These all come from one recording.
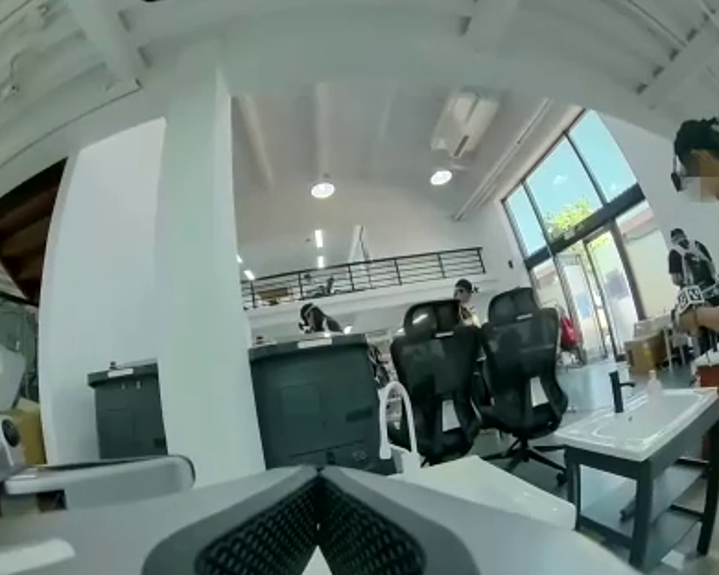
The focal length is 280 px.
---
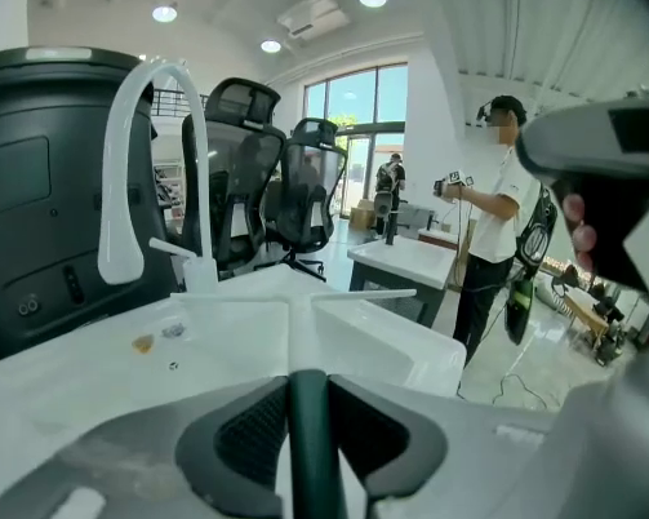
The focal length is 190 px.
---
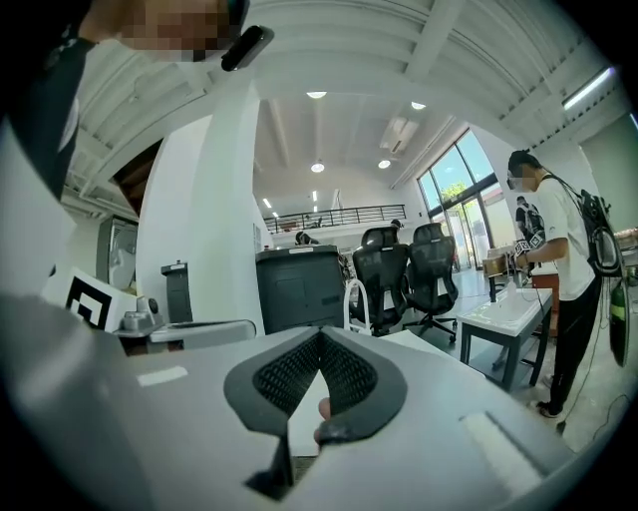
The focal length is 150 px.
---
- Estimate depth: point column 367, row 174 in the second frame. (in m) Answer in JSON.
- {"estimate_m": 4.95}
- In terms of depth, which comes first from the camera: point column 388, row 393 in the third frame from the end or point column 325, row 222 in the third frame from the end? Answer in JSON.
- {"estimate": "point column 388, row 393 in the third frame from the end"}
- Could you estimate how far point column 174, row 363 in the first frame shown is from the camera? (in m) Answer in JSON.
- {"estimate_m": 0.62}
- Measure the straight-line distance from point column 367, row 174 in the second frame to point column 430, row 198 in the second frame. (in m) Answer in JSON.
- {"estimate_m": 1.73}
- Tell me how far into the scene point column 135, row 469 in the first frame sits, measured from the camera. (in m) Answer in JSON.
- {"estimate_m": 0.09}
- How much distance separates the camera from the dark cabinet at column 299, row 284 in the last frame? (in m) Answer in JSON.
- {"estimate_m": 0.80}
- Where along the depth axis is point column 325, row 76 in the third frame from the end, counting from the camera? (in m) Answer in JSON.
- {"estimate_m": 1.26}
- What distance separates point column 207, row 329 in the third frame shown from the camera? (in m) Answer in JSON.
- {"estimate_m": 0.10}
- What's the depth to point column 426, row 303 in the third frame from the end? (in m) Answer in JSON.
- {"estimate_m": 1.34}
